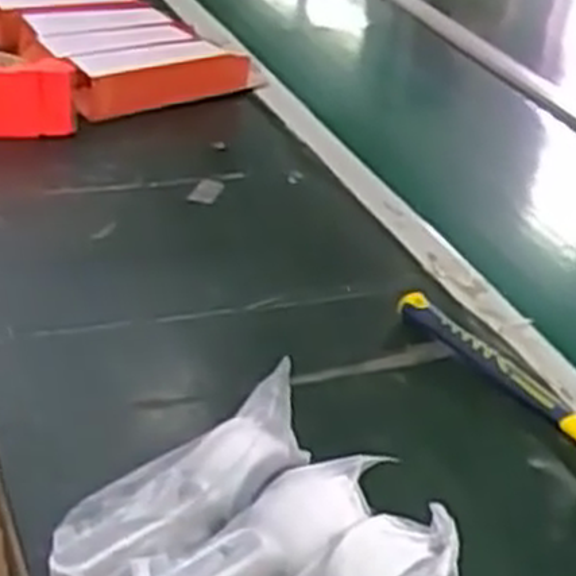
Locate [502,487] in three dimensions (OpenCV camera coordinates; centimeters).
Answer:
(14.0, 13.1, 70.8)

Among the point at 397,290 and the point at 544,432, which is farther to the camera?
the point at 397,290

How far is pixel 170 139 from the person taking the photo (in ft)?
3.732

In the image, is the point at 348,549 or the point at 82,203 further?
the point at 82,203

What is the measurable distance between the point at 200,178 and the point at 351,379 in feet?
1.120

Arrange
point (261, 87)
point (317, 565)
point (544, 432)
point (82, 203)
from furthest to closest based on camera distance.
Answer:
point (261, 87) > point (82, 203) > point (544, 432) > point (317, 565)

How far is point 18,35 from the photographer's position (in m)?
1.280

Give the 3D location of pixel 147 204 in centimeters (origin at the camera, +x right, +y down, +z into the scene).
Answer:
(-13.4, -8.0, 102.6)

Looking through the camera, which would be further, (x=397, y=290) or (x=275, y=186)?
(x=275, y=186)

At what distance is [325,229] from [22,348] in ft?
1.087

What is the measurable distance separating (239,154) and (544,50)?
1038 mm

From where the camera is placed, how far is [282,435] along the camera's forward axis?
0.648m

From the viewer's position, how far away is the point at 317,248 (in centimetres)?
98.8

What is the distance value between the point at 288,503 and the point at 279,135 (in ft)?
2.217

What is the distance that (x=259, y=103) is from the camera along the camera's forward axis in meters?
1.249

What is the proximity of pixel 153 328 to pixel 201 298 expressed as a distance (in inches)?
2.39

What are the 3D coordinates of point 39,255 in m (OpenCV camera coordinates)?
(-0.214, -0.028, 0.926)

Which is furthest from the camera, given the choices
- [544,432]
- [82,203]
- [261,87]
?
[261,87]

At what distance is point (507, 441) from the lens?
29.45 inches

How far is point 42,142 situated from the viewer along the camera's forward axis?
1.102 metres

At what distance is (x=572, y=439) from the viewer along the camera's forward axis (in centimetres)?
74.7

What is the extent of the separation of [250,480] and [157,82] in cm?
64.9

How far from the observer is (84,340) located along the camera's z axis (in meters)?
0.823
